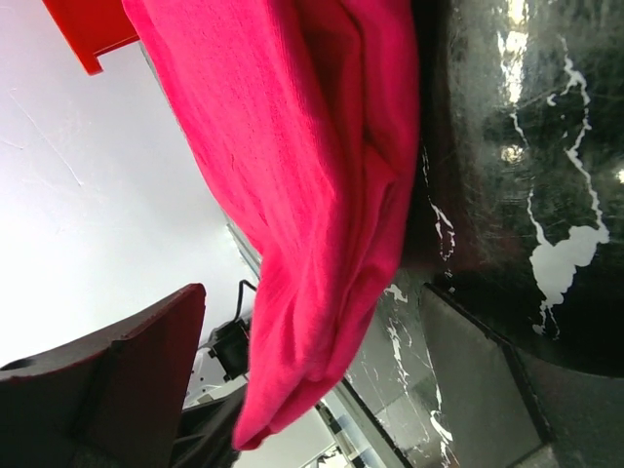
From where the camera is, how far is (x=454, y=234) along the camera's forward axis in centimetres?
11.7

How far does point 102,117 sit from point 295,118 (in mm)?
716

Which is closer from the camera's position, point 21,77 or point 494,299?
point 494,299

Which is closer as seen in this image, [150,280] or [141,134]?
[141,134]

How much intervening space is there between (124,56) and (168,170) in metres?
0.216

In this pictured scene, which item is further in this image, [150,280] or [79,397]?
[150,280]

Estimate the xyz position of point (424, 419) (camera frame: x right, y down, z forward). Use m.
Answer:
(0.072, 0.121, 0.253)

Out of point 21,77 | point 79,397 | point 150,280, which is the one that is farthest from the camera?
point 150,280

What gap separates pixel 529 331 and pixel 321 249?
0.066m

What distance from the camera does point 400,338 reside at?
0.697 ft

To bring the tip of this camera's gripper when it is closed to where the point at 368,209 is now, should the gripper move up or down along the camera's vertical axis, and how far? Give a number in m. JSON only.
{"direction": "up", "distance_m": 0.028}

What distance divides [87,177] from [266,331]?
2.220 feet

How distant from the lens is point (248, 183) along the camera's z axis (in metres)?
0.241

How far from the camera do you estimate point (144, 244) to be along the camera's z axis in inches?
32.54

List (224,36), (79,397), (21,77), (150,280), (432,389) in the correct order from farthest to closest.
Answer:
(150,280)
(21,77)
(432,389)
(224,36)
(79,397)

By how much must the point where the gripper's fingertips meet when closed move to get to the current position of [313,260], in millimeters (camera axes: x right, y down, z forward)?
(1, -12, -18)

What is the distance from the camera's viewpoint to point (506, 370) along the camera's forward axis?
8.1cm

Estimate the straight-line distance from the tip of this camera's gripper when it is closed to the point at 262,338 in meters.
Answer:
0.068

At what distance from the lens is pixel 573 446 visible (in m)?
0.063

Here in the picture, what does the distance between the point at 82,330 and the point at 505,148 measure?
3.241 feet

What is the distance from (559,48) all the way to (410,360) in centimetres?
18.3

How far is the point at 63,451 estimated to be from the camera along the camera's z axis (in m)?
0.067

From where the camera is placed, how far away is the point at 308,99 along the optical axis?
3.81 inches

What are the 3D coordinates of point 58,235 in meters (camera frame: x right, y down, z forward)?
(-0.505, -0.005, 0.743)

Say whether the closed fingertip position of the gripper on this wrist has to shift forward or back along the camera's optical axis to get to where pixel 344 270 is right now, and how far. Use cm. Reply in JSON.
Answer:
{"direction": "back", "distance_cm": 2.2}

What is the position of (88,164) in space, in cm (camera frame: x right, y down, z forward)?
(-42.5, -13.8, 70.6)

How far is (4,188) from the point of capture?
2.191 ft
